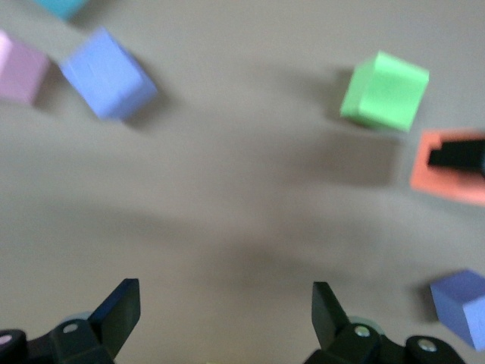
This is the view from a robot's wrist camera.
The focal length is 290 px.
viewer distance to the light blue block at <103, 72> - 28.6 cm
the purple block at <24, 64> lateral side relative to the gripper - Left
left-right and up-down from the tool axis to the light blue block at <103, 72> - Left by 12.9 cm and up by 16.2 cm
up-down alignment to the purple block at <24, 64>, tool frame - Up by 17.8 cm
